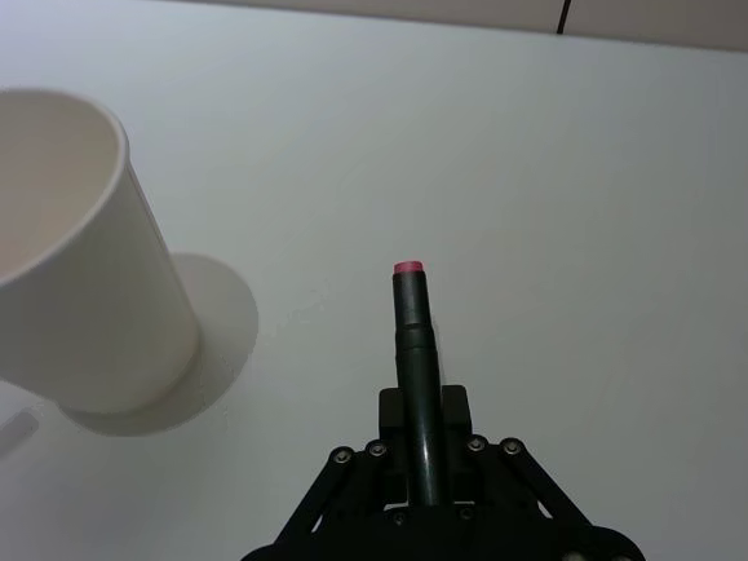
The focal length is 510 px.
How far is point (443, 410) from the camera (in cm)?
16.4
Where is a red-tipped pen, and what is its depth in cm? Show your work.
Position in the image: (411, 330)
Opposite edges: (398, 385), (439, 381)
Span in the image = √((439 - 398)² + (385 - 381)²) = 41 px
Physical span ≈ 1.4 cm
Depth = focal length × physical span / span in the image = 510 × 1.4 / 41 = 17.4 cm
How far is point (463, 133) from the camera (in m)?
0.323
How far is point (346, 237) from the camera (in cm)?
27.9
